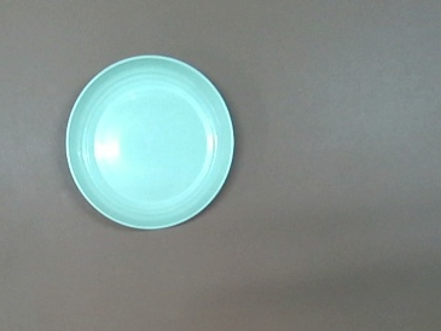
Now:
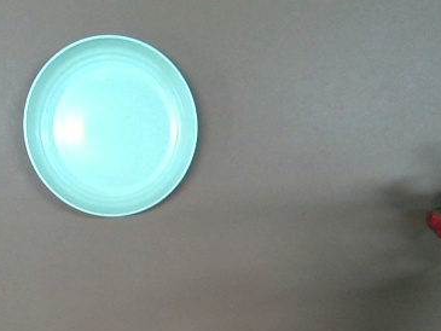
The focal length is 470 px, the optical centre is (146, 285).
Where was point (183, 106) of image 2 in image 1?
[218, 118]
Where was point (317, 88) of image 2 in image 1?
[351, 93]
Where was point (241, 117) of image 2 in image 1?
[275, 126]
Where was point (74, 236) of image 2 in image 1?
[116, 249]
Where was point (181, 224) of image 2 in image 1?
[221, 233]
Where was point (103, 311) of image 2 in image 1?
[147, 322]
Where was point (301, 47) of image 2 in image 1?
[333, 54]
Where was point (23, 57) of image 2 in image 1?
[63, 82]
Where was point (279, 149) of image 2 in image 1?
[316, 154]
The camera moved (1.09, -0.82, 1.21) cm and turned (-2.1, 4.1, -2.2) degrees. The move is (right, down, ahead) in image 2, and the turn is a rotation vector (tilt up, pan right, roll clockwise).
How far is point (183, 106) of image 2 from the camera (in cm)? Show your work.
Same point in image 1: (218, 118)
Lens distortion: small
Without the rotation = (218, 118) rotated by (2.1, -4.1, 2.2) degrees = (191, 102)
Parallax in x = 191 − 183 = 8 px, too small to triangulate
Depth ≈ 53.9 cm
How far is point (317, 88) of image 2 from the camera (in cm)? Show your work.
Same point in image 1: (351, 93)
Lens distortion: small
Without the rotation = (351, 93) rotated by (2.1, -4.1, 2.2) degrees = (322, 86)
Parallax in x = 322 − 317 = 5 px, too small to triangulate
Depth ≈ 55.6 cm
